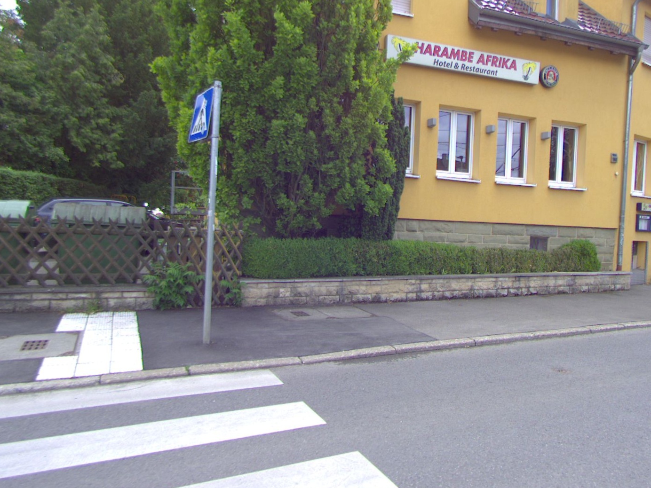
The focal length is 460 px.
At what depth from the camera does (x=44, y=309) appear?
637 cm

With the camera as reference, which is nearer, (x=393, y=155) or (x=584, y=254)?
(x=393, y=155)

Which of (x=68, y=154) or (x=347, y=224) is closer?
(x=347, y=224)

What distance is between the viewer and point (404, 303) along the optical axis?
8144mm

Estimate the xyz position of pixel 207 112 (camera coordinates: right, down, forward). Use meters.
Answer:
(-1.40, -1.51, 5.52)

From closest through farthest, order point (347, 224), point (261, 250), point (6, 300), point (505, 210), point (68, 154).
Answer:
point (6, 300)
point (261, 250)
point (347, 224)
point (505, 210)
point (68, 154)

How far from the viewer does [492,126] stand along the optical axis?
10745 millimetres

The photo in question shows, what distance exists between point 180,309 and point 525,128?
9.26m

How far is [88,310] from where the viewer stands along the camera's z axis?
6417 millimetres

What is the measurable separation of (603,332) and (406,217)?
15.0 feet

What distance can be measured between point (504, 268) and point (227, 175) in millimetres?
6459

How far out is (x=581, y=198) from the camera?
1175cm

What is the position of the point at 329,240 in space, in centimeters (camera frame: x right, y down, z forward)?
(7, -7, 829)

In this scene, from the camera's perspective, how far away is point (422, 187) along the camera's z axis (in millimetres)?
10390

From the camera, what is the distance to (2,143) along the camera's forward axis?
1660 cm

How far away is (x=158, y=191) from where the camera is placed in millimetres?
25192

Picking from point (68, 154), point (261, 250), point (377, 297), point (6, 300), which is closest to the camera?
point (6, 300)

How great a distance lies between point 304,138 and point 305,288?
94.7 inches

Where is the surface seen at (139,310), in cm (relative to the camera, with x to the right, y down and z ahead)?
(-263, 90, 668)

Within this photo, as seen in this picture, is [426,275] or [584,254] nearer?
[426,275]

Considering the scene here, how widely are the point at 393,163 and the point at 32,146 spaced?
47.2 feet

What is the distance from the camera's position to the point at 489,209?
10927 mm

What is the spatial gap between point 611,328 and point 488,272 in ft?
8.93
